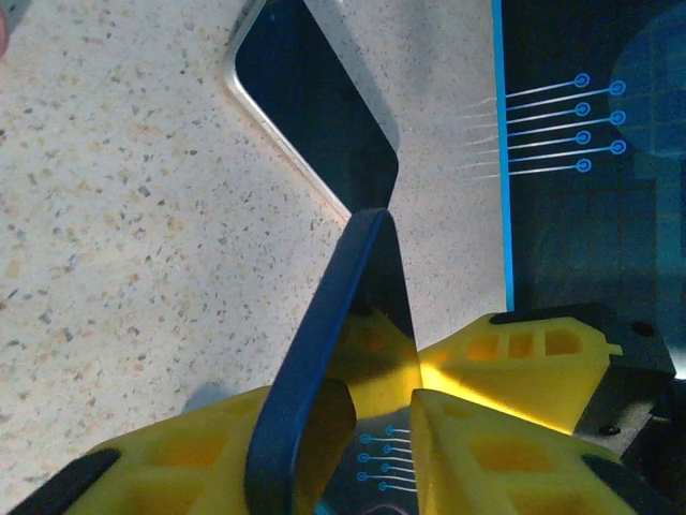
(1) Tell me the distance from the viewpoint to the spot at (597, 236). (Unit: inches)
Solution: 22.0 inches
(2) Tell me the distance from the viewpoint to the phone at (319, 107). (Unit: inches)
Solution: 8.9 inches
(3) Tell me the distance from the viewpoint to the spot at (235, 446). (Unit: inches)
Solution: 2.6 inches
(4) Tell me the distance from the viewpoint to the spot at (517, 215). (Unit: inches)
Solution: 24.1 inches
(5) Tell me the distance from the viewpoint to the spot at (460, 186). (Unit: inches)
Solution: 16.7 inches
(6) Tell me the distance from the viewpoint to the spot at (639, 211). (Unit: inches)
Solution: 20.8 inches
